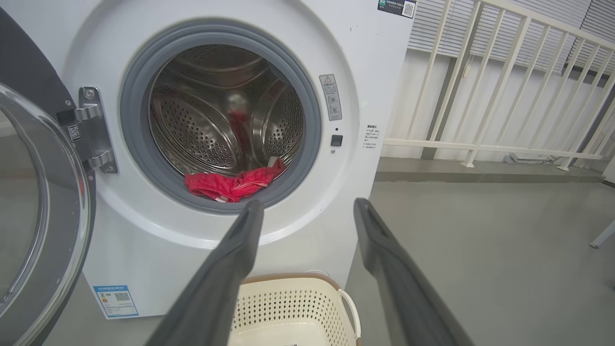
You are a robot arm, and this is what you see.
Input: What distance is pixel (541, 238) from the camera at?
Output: The depth is 1.011 m.
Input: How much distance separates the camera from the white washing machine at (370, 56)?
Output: The depth is 0.389 m.
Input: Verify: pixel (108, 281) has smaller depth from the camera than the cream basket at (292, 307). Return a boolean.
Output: True
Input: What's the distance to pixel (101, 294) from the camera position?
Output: I'd estimate 0.465 m.
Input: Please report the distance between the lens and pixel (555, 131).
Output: 1.733 m or so.
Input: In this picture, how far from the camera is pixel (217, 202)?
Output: Depth: 0.465 m.
